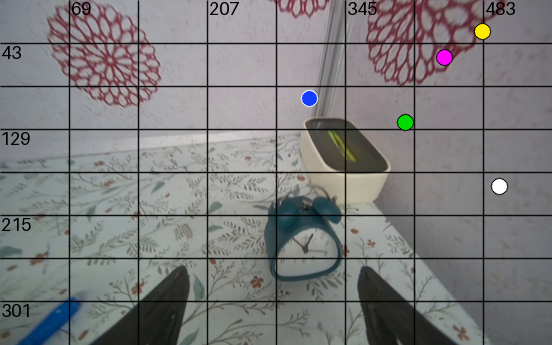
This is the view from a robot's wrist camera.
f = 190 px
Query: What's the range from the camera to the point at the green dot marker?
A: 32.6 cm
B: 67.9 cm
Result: A
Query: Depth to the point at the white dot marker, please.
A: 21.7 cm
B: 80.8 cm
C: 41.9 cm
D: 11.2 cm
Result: A
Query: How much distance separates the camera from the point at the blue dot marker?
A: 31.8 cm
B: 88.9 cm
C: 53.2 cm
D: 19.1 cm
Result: C
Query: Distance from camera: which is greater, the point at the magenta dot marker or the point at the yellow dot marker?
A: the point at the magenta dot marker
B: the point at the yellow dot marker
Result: A
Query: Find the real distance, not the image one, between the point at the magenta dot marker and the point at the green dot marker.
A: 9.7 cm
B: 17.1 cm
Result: A
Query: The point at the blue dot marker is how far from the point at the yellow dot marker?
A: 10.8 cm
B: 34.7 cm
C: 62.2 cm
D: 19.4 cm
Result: B
